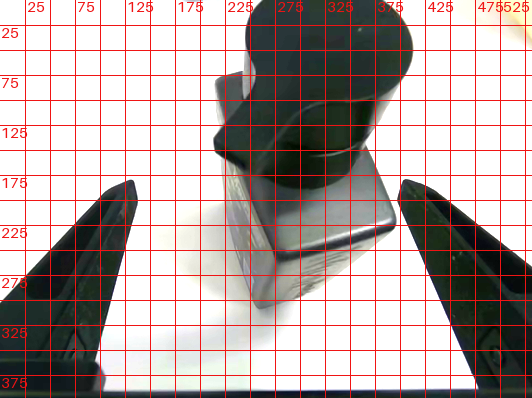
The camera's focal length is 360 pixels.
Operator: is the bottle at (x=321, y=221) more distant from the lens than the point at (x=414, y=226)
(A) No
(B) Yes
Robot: (A) No
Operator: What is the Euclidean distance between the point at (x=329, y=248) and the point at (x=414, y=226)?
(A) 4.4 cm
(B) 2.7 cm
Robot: (A) 4.4 cm
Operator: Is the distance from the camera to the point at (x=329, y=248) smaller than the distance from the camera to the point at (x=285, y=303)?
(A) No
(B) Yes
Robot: (B) Yes
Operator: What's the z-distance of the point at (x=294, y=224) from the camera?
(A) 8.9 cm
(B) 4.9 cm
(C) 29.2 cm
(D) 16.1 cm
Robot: (A) 8.9 cm
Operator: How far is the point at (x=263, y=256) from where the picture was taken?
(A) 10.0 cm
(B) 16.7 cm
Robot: (A) 10.0 cm
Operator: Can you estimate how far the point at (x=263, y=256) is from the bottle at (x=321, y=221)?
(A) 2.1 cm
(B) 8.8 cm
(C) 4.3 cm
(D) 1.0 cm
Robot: (A) 2.1 cm
